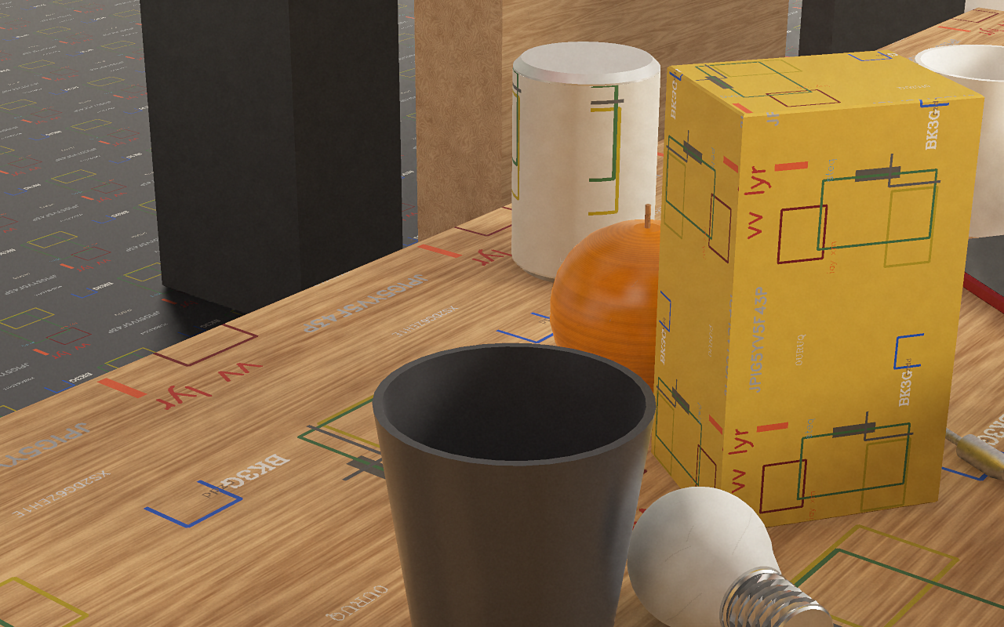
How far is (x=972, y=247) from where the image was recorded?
2.935 feet

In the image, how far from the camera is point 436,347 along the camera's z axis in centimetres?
79.2

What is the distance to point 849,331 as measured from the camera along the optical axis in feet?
2.018

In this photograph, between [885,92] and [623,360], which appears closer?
[885,92]

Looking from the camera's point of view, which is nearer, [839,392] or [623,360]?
[839,392]

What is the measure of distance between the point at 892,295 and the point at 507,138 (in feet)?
4.318

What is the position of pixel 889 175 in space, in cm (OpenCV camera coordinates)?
(13.6, -4.8, 59.6)

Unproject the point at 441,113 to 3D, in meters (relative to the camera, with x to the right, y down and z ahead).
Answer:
(-0.069, -0.229, 1.947)

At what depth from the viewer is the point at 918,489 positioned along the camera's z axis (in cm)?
65.2

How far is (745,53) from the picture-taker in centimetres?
229.7

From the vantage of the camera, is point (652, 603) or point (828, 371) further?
point (828, 371)

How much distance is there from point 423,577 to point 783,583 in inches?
4.54

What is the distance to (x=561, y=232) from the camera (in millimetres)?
851

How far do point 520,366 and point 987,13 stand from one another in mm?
1011

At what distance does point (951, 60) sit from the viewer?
3.190 feet

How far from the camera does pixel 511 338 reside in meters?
0.802

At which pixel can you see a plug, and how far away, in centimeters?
[978,454], 67.6 centimeters

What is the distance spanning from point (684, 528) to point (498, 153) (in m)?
1.385

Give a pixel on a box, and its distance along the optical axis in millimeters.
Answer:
(811, 279), 602 millimeters
